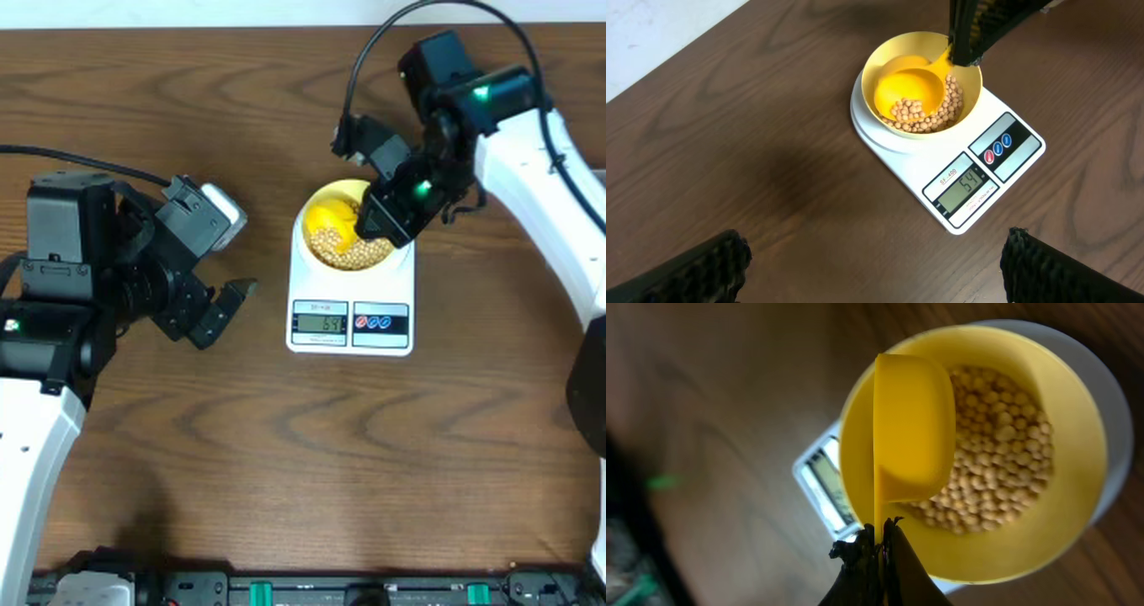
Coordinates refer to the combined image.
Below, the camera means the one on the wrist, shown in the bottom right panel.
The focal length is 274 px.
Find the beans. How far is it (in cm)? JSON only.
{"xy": [997, 471], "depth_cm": 15.0}
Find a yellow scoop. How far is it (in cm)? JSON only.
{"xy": [913, 421], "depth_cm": 9.4}
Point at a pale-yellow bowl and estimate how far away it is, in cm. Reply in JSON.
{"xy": [1077, 513], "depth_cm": 11.8}
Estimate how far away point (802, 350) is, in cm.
25.3
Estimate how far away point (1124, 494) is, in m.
0.168
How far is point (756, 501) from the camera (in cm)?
29.1
